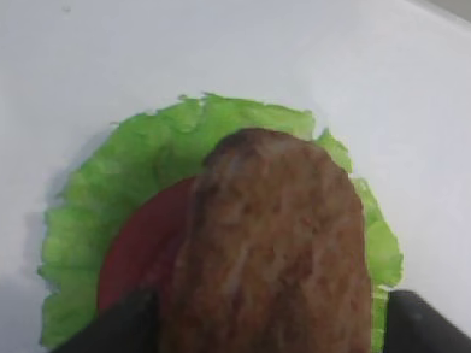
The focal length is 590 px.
> In the gripper frame, what's the up/down move from the current aim to the brown patty located at <271, 304>?
1.1 centimetres up.
